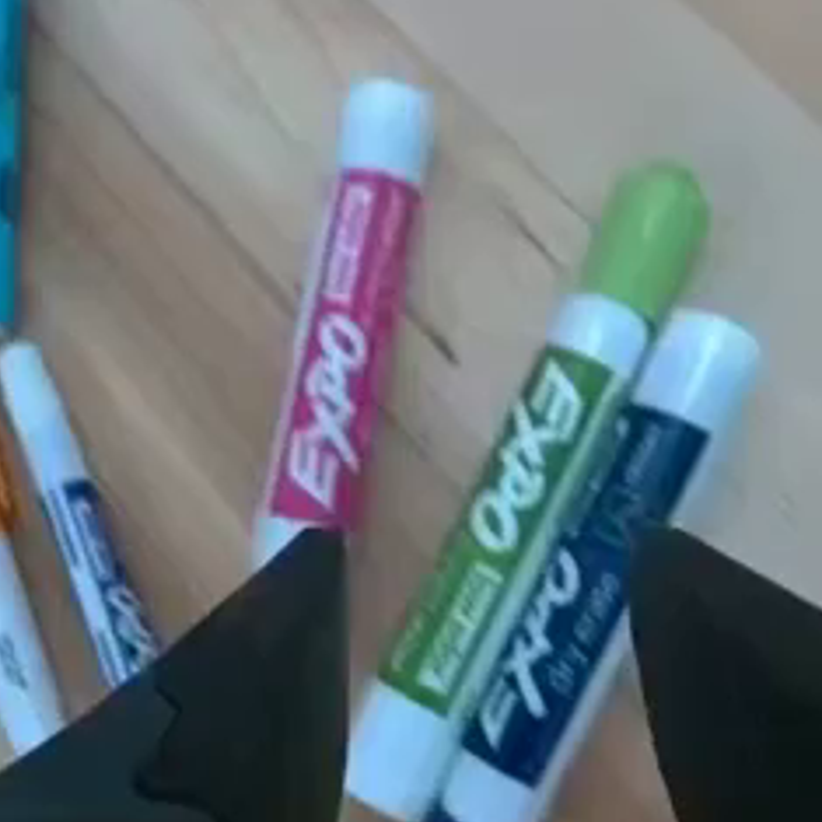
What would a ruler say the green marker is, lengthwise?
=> 0.121 metres.
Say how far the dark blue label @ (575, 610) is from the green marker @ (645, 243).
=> 0.064 metres.
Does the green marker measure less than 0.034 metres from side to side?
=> Yes.
